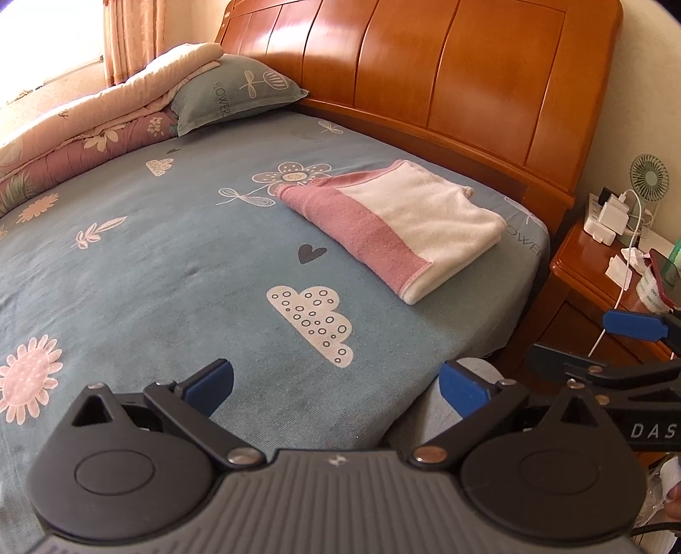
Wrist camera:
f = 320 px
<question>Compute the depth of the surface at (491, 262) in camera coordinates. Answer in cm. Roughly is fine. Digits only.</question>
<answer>44</answer>
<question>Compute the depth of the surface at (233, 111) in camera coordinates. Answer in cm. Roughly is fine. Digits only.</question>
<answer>82</answer>
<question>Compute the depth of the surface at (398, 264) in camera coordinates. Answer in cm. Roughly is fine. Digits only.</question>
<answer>37</answer>
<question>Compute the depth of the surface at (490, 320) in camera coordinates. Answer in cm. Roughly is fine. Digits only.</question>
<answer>37</answer>
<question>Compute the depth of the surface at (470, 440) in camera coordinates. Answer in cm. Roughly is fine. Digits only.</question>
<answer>7</answer>
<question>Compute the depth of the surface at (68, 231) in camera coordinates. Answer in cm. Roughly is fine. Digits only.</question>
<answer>46</answer>
